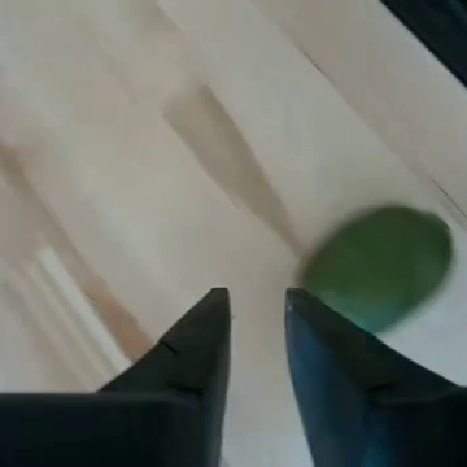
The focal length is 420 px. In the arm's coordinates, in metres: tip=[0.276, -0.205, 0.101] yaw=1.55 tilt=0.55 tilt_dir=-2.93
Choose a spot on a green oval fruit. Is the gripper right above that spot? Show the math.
Green oval fruit: at (378, 267)
Spot straight below the gripper: (273, 312)
Offset right in the picture ≈ 0.053 m
Offset up in the picture ≈ 0.022 m
Picture right, in the arm's axes = (cos(yaw), sin(yaw)) = (cos(1.55), sin(1.55)) = (0.021, 1.000)
Picture up, in the arm's axes = (-sin(yaw), cos(yaw)) = (-1.000, 0.021)
Move = offset right × picture right + offset up × picture up = 0.053 × (0.021, 1.000) + 0.022 × (-1.000, 0.021) = (-0.021, 0.053) m
Target = tip + move = (0.276, -0.205) + (-0.021, 0.053) = (0.255, -0.152) m
Distance to move = √((-0.021)² + 0.053²) = 0.057 m
Lined up (within 0.02 m)? 0.057 ≥ 0.02, so no
